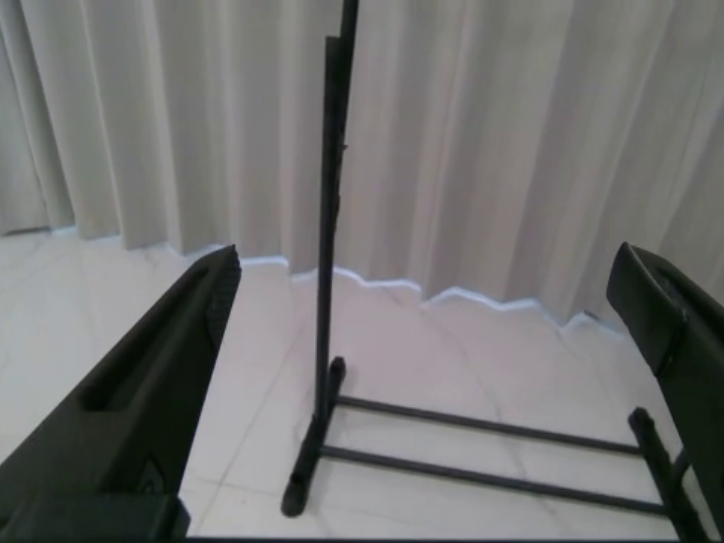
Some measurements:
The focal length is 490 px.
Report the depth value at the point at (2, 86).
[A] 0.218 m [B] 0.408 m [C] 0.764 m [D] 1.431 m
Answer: [D]
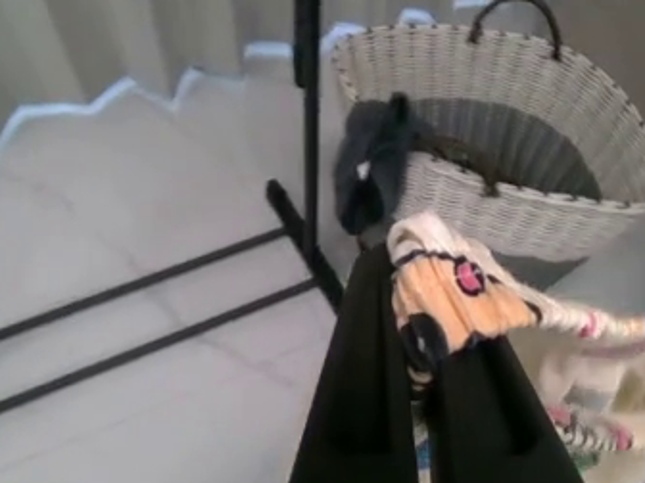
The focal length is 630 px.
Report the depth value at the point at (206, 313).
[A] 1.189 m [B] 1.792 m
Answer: [A]
